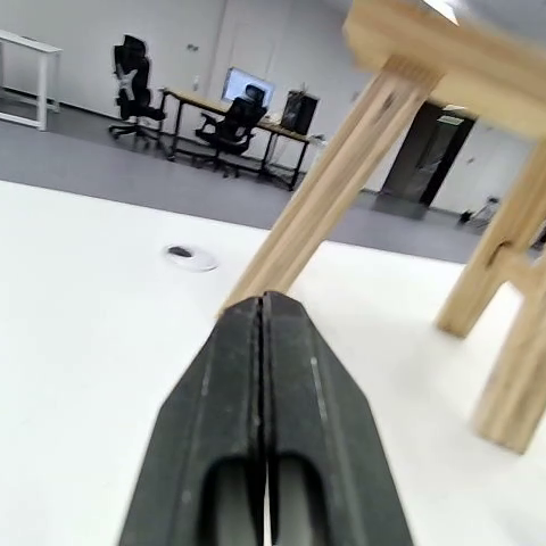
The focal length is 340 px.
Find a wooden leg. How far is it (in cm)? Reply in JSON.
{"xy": [398, 91], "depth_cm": 21.5}
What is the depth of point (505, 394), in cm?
26.0
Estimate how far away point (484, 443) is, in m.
0.27
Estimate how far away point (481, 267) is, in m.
0.39
